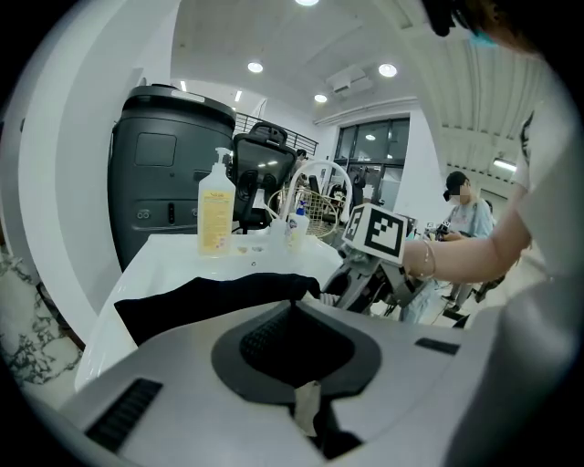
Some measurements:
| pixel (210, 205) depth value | 324 mm. |
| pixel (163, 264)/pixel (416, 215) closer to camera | Pixel (163, 264). |
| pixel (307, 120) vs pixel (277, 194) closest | Pixel (277, 194). |
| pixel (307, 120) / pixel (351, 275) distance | 7200 mm. |
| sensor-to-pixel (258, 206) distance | 1069 mm. |
